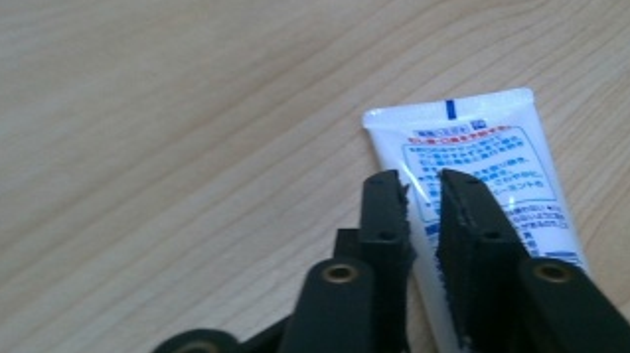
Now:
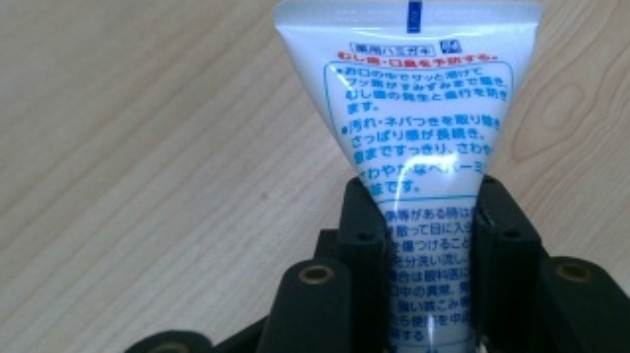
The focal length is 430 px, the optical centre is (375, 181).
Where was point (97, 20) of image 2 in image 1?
[211, 31]
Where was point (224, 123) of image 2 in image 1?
[326, 139]
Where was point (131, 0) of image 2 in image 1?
[248, 17]
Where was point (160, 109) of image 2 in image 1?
[260, 118]
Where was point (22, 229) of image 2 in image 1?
[84, 227]
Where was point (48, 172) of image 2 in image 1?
[127, 169]
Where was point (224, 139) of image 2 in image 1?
[324, 155]
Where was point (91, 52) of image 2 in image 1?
[199, 58]
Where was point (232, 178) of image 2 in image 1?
[327, 198]
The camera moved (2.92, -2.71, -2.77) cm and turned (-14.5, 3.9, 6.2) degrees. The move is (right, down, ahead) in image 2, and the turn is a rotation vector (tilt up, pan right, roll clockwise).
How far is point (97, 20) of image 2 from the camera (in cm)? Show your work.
In image 1: (211, 31)
Lens distortion: small
Without the rotation = (211, 31) rotated by (14.5, -3.9, -6.2) degrees = (128, -89)
Disparity in y = -89 − 20 = -109 px
Pixels from centre = -89 − 181 = -270 px
Depth = (focal length × move down − pixels from centre × move ahead) / disparity = (430 × (-2.71) − (-270) × (-2.77)) / (-109) = (-1165.3 − 747.9) / (-109) = -1913.2 / (-109) = 17.6 cm
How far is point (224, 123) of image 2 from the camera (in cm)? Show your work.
In image 1: (326, 139)
Lens distortion: small
Without the rotation = (326, 139) rotated by (14.5, -3.9, -6.2) degrees = (281, 31)
Disparity in y = 31 − 123 = -92 px
Pixels from centre = 31 − 181 = -150 px
Depth = (focal length × move down − pixels from centre × move ahead) / disparity = (430 × (-2.71) − (-150) × (-2.77)) / (-92) = (-1165.3 − 415.5) / (-92) = -1580.8 / (-92) = 17.2 cm
